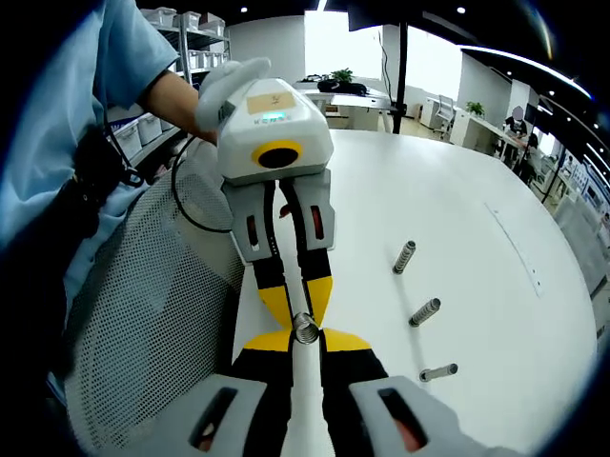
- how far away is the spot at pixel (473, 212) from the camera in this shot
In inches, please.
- 14.0in
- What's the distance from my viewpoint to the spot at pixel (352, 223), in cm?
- 33.4cm
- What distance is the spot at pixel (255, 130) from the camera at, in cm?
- 8.2cm
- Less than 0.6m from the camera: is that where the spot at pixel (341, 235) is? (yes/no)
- Yes
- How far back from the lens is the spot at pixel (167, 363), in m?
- 0.141m
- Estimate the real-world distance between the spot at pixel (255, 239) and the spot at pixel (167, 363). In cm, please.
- 17.3cm
